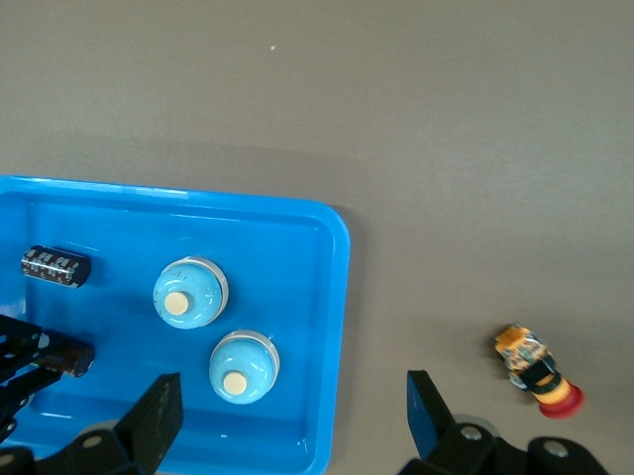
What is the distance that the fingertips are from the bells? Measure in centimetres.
18.6
